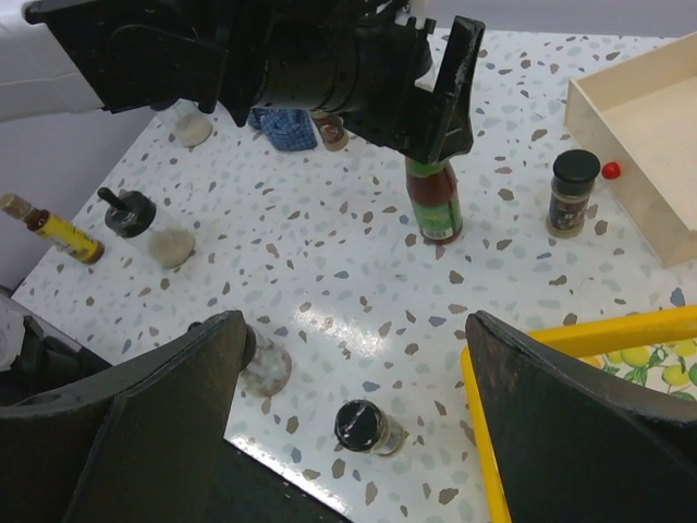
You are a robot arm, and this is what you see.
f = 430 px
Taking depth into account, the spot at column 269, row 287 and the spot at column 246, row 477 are 22.9 cm apart.
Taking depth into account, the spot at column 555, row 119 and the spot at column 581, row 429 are 58.0 cm apart.
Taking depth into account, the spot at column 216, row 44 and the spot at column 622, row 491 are 24.2 cm apart.
